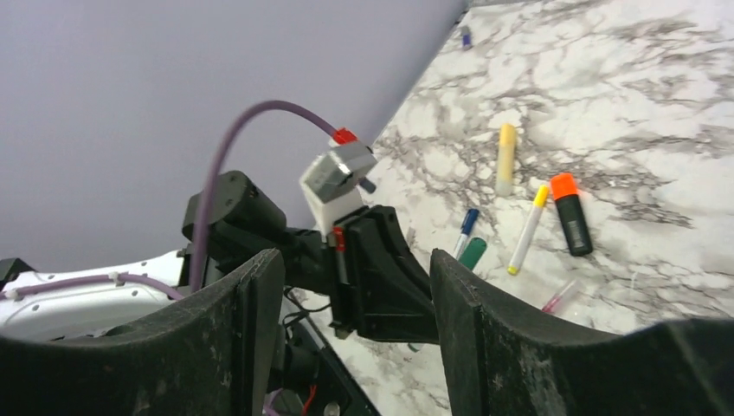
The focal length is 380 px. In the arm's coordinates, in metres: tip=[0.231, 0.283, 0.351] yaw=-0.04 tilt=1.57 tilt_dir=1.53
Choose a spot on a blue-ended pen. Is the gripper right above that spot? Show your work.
Blue-ended pen: pixel (473, 214)
Spot straight below the gripper: (586, 407)
Gap right in the picture ≈ -0.060 m
Gap up in the picture ≈ 0.256 m
Picture right, in the arm's axes = (cos(yaw), sin(yaw)) = (cos(-0.04), sin(-0.04)) = (0.999, -0.040)
Picture up, in the arm's axes = (-sin(yaw), cos(yaw)) = (0.040, 0.999)
Move = gap right · picture right + gap up · picture up = -0.060 · (0.999, -0.040) + 0.256 · (0.040, 0.999) = (-0.050, 0.258) m
New position = tip + move = (0.231, 0.283) + (-0.050, 0.258) = (0.181, 0.541) m
Distance to move = √((-0.050)² + 0.258²) = 0.263 m
Lined up (within 0.02 m)? 0.263 ≥ 0.02, so no
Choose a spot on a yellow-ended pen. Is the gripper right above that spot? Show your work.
Yellow-ended pen: pixel (538, 203)
Spot straight below the gripper: (586, 407)
Gap right in the picture ≈ 0.027 m (measured in the arm's xy plane; from this camera angle, the point appears left of the landing spot)
Gap up in the picture ≈ 0.230 m
Picture right, in the arm's axes = (cos(yaw), sin(yaw)) = (cos(-0.04), sin(-0.04)) = (0.999, -0.040)
Picture up, in the arm's axes = (-sin(yaw), cos(yaw)) = (0.040, 0.999)
Move = gap right · picture right + gap up · picture up = 0.027 · (0.999, -0.040) + 0.230 · (0.040, 0.999) = (0.036, 0.229) m
New position = tip + move = (0.231, 0.283) + (0.036, 0.229) = (0.267, 0.512) m
Distance to move = √(0.036² + 0.229²) = 0.232 m
Lined up (within 0.02 m)? 0.232 ≥ 0.02, so no
